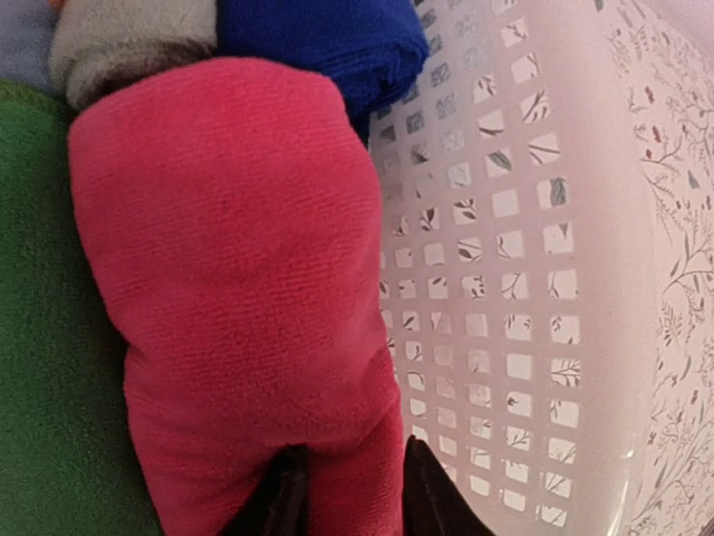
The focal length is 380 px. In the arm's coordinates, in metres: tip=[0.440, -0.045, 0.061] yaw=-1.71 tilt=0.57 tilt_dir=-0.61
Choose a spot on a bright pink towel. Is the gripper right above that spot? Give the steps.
Bright pink towel: at (227, 184)
Where the gripper would land: (355, 454)
Error right in the picture ≈ -0.031 m
Error up in the picture ≈ 0.063 m
Picture right, in the arm's axes = (cos(yaw), sin(yaw)) = (cos(-1.71), sin(-1.71)) = (-0.139, -0.990)
Picture up, in the arm's axes = (-sin(yaw), cos(yaw)) = (0.990, -0.139)
Move = error right × picture right + error up × picture up = -0.031 × (-0.139, -0.990) + 0.063 × (0.990, -0.139) = (0.067, 0.022) m
Goal = tip + move = (0.440, -0.045) + (0.067, 0.022) = (0.507, -0.023) m
Length of the move = √(0.067² + 0.022²) = 0.071 m
Lined up (within 0.02 m)? 0.071 ≥ 0.02, so no
